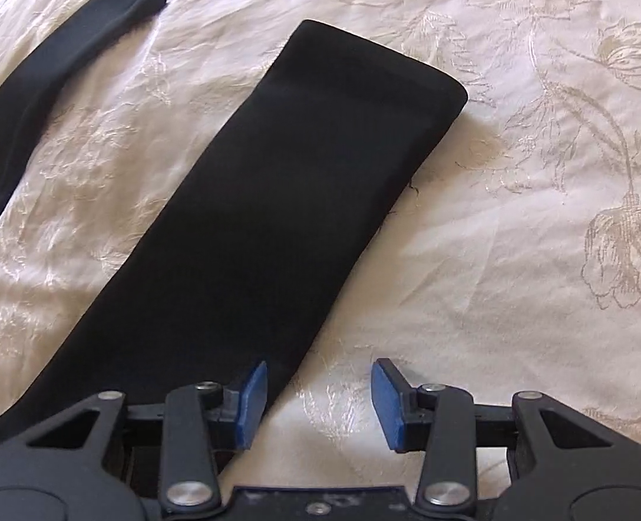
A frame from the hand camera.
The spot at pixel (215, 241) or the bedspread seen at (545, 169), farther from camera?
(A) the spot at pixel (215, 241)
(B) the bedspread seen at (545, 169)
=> (A) the spot at pixel (215, 241)
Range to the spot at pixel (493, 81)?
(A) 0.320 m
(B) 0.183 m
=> (B) 0.183 m
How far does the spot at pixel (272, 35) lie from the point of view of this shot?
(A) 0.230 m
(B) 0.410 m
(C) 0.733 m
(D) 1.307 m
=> (A) 0.230 m
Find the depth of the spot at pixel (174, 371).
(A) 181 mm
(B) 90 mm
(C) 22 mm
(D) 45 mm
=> (A) 181 mm
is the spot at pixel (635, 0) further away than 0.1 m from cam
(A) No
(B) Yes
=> (B) Yes
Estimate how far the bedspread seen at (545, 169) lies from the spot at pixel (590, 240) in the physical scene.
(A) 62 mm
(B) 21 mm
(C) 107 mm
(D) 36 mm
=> (D) 36 mm
